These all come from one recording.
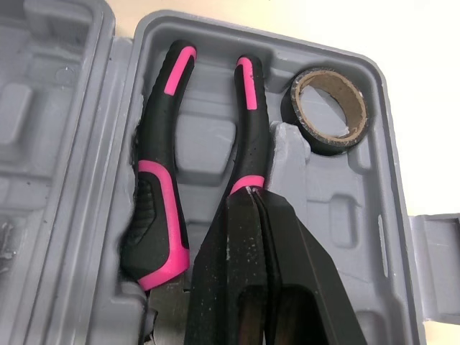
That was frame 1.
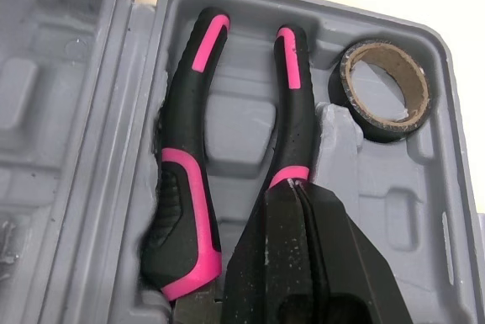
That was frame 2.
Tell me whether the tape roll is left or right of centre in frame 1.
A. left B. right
B
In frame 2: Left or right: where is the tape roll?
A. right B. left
A
